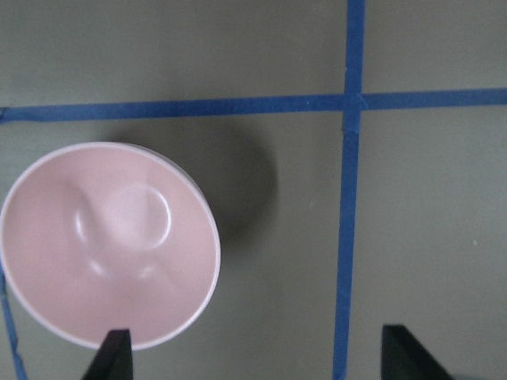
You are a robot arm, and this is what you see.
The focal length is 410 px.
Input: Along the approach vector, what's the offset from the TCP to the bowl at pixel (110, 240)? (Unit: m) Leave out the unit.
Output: 0.112
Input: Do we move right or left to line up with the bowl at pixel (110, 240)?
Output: left
